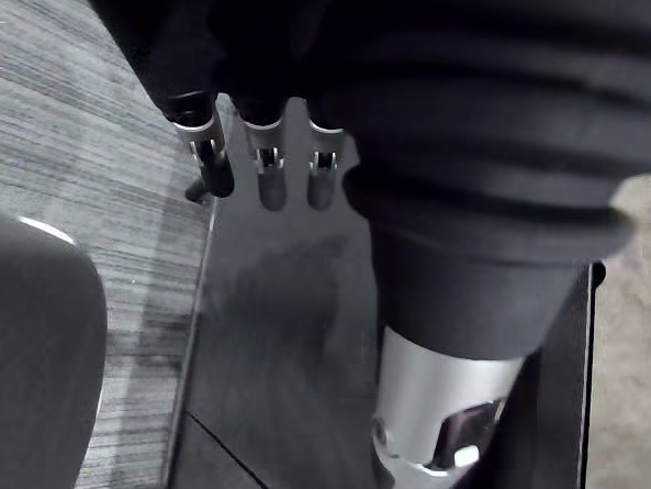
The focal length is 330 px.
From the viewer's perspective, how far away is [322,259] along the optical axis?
0.242 m

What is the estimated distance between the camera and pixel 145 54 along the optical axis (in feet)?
0.275

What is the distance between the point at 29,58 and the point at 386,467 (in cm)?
67.3

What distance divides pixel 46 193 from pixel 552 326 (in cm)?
62.5

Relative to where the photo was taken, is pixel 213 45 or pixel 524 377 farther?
pixel 524 377

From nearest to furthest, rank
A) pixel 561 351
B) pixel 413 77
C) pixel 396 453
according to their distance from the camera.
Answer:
pixel 413 77, pixel 396 453, pixel 561 351

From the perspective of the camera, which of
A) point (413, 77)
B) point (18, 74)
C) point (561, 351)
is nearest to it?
point (413, 77)

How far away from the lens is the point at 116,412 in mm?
538

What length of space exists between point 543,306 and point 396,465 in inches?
2.31

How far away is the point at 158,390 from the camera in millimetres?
575

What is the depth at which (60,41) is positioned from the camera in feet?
1.655

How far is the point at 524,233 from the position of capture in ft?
0.171

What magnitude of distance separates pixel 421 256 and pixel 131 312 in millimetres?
610

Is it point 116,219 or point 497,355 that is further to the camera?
point 116,219

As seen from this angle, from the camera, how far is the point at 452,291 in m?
0.061

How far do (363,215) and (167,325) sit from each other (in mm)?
612

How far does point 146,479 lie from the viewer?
55.0 cm

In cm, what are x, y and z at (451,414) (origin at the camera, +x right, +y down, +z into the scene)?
(2.9, 3.9, 7.4)

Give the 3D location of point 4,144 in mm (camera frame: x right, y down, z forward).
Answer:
(-442, -138, 466)

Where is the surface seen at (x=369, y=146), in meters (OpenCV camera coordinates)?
(0.008, -0.018, 0.063)

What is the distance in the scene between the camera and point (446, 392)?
70mm
